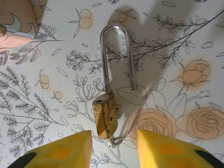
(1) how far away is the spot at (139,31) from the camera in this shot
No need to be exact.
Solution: 10 centimeters
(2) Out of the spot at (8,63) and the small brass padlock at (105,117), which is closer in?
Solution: The small brass padlock at (105,117)
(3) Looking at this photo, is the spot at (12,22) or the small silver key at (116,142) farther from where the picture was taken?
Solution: The small silver key at (116,142)
